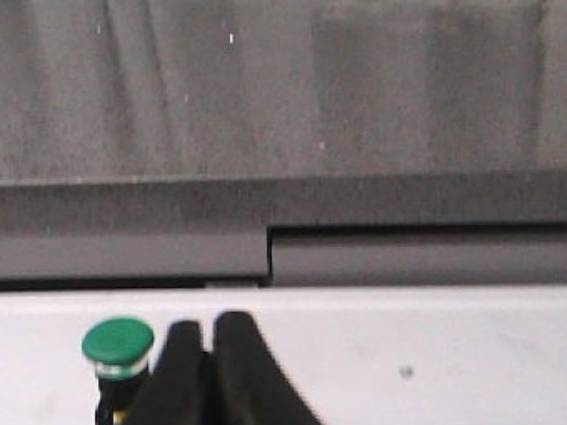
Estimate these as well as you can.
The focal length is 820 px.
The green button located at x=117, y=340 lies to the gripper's left.
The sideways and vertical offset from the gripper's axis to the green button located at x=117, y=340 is 5.0 cm to the left and 17.4 cm down.
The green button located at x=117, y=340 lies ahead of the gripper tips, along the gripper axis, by 27.4 cm.
